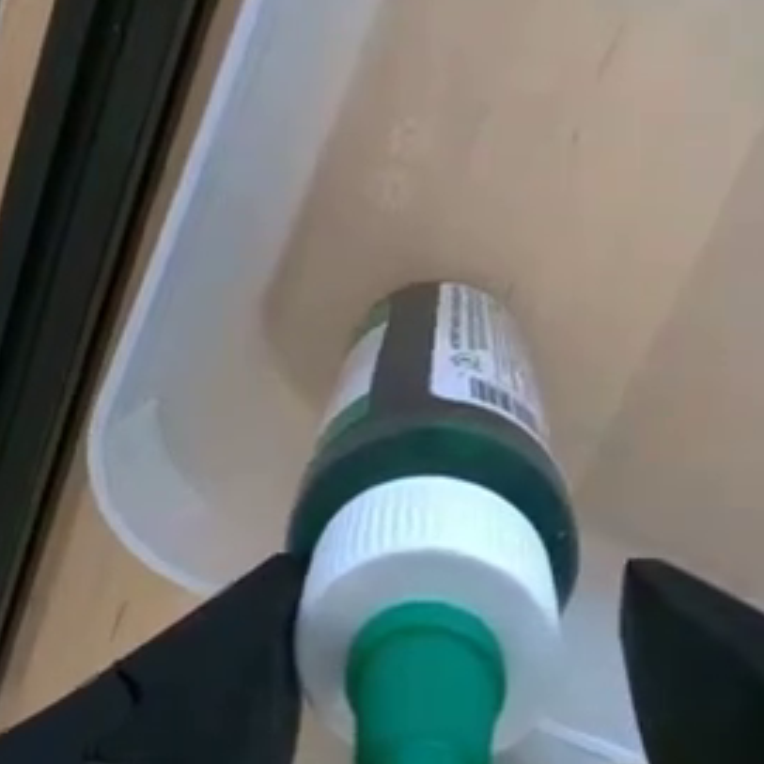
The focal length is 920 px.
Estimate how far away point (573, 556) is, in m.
0.099
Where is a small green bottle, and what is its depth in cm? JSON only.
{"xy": [435, 522], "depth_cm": 8.6}
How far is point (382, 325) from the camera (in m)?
0.150
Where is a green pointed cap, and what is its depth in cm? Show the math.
Location: (421, 672)
Edges: (356, 747), (489, 747)
Apparent size = 489 - 356 = 133 px
True size: about 1.1 cm
Distance from the camera = focal length * true size / apparent size = 920 * 1.1 / 133 = 7.6 cm
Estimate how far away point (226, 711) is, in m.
0.071
